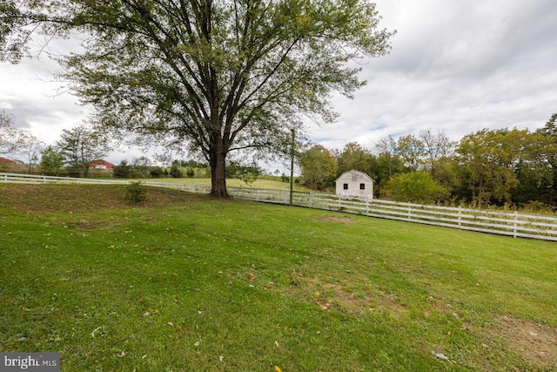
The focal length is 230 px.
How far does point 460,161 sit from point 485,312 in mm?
36633

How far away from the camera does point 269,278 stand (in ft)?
14.4

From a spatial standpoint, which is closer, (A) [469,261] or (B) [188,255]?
(B) [188,255]

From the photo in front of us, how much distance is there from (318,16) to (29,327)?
12810mm

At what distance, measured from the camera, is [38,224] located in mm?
6047

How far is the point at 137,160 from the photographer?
14.1 m

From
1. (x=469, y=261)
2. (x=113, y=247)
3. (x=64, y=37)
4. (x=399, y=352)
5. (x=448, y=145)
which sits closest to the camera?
(x=399, y=352)

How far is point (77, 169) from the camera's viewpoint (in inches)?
1347

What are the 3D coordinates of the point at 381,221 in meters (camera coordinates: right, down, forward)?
(5.30, 1.84, 11.95)

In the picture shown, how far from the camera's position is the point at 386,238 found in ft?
26.5

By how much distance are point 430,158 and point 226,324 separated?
40.1 m

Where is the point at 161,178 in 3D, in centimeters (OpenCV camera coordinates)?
(-2128, -142, 4225)

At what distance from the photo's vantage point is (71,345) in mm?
2383

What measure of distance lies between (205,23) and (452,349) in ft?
51.6

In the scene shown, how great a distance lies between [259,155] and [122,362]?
13775mm

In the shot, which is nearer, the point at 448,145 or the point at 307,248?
the point at 307,248

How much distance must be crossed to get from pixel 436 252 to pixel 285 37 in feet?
35.1

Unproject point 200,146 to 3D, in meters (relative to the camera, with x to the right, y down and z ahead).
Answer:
(-4.95, -2.49, 14.77)

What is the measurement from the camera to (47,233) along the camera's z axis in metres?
5.35

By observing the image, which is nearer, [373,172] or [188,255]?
[188,255]

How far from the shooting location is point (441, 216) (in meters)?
12.3

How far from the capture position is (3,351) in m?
2.24

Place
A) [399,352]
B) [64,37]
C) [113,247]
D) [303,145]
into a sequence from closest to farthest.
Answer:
1. [399,352]
2. [113,247]
3. [64,37]
4. [303,145]
